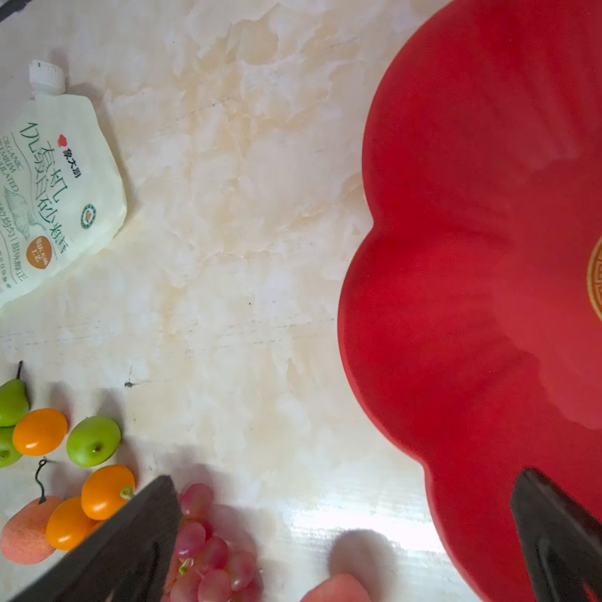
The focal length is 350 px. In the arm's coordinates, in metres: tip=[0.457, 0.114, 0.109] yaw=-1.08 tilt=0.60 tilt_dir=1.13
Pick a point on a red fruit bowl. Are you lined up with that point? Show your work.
Red fruit bowl: at (597, 298)
Spot straight below the gripper: (383, 433)
Gap right in the picture: about 0.081 m
Gap up in the picture: about 0.048 m
Picture right, in the arm's axes = (cos(yaw), sin(yaw)) = (cos(-1.08), sin(-1.08)) = (0.471, -0.882)
Picture up, in the arm's axes = (-sin(yaw), cos(yaw)) = (0.882, 0.471)
Move = gap right * picture right + gap up * picture up = 0.081 * (0.471, -0.882) + 0.048 * (0.882, 0.471) = (0.080, -0.049) m
Goal = tip + move = (0.457, 0.114) + (0.080, -0.049) = (0.537, 0.065) m
Length of the move = sqrt(0.080^2 + (-0.049)^2) = 0.094 m
Lined up (within 0.02 m)? 0.094 >= 0.02, so no
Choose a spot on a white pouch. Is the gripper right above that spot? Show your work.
White pouch: at (25, 208)
Spot straight below the gripper: (383, 433)
Gap right in the picture: about -0.311 m
Gap up in the picture: about 0.116 m
Picture right, in the arm's axes = (cos(yaw), sin(yaw)) = (cos(-1.08), sin(-1.08)) = (0.471, -0.882)
Picture up, in the arm's axes = (-sin(yaw), cos(yaw)) = (0.882, 0.471)
Move = gap right * picture right + gap up * picture up = -0.311 * (0.471, -0.882) + 0.116 * (0.882, 0.471) = (-0.044, 0.329) m
Goal = tip + move = (0.457, 0.114) + (-0.044, 0.329) = (0.413, 0.443) m
Length of the move = sqrt((-0.044)^2 + 0.329^2) = 0.332 m
Lined up (within 0.02 m)? 0.332 >= 0.02, so no
